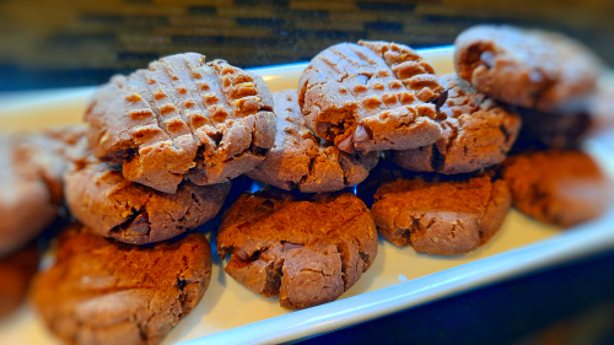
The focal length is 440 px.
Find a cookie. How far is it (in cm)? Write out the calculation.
Pixel: (183, 122)
Endpoints: (90, 127), (274, 117)
Size in pixels = √((274 - 90)² + (127 - 117)²) = 184 px
True size ≈ 6.3 cm
Distance = focal length · true size / size in pixels = 440 · 6.3 / 184 = 15.1 cm
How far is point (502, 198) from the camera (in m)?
0.197
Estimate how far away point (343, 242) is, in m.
0.175
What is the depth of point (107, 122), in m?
0.148
